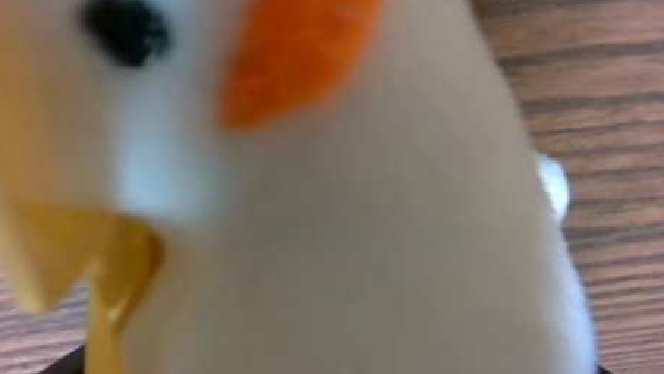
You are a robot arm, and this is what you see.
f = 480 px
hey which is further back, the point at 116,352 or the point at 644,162 point at 644,162
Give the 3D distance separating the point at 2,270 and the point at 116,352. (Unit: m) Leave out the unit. 0.058
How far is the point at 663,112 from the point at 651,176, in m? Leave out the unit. 0.014
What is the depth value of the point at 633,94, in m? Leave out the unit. 0.085
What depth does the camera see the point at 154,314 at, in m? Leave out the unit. 0.062
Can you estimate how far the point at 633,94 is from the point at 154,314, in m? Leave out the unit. 0.087
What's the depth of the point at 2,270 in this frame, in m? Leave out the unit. 0.101
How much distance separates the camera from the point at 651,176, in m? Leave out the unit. 0.095
